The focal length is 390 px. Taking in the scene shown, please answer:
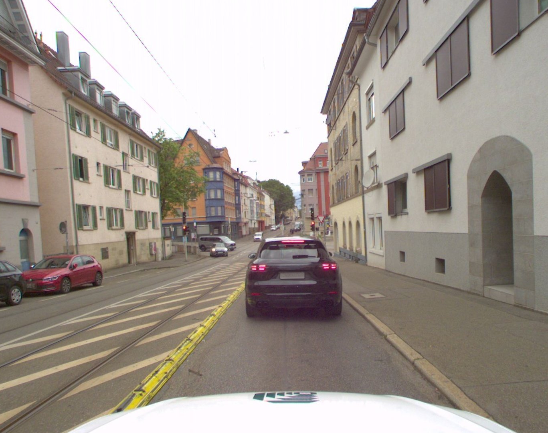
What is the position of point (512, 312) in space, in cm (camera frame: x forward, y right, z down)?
(655, 413, 165)

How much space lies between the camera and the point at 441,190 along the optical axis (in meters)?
10.2

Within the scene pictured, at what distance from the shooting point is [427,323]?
6247mm

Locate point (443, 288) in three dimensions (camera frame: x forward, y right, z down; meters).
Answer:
(9.86, 4.38, 1.85)

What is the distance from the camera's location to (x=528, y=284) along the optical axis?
6.66 m

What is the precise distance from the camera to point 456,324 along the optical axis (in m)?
6.05

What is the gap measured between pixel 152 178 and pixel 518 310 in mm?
34708

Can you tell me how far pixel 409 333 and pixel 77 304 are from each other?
9582mm

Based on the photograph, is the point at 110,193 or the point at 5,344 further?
the point at 110,193

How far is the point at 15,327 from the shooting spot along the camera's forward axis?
805 cm

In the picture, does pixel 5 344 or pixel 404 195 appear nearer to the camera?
pixel 5 344

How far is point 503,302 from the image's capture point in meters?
7.42

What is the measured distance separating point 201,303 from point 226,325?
289 centimetres

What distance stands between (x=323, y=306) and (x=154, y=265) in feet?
85.1

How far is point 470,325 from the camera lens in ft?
19.4

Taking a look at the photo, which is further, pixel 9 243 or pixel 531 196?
pixel 9 243

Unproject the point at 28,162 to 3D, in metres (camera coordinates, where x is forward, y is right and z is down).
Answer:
(19.20, -11.86, -2.49)

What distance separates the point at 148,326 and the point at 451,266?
7414mm

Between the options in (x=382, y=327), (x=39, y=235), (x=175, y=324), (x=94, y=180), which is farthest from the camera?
(x=94, y=180)

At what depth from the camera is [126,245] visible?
29.8 metres

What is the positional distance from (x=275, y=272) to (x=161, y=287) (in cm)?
850

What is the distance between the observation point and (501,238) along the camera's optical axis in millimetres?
8265

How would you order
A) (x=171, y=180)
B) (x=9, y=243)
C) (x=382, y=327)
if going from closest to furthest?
(x=382, y=327) → (x=9, y=243) → (x=171, y=180)
